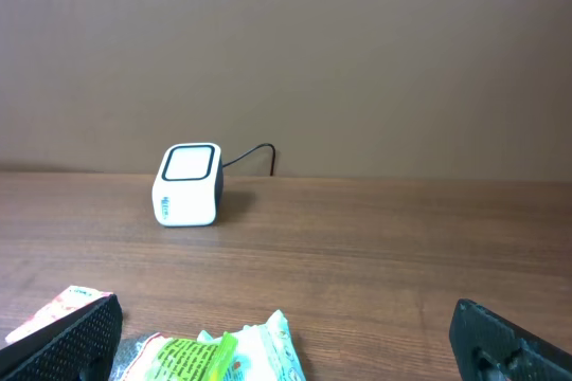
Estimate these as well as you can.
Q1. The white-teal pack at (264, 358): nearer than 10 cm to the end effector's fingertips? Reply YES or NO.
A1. NO

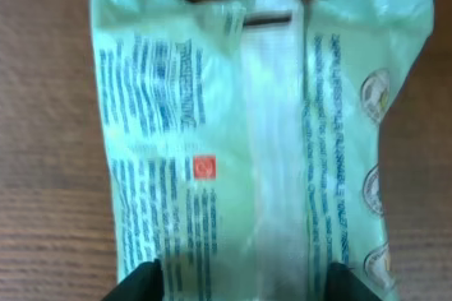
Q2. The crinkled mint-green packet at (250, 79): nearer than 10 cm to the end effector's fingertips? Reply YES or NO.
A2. YES

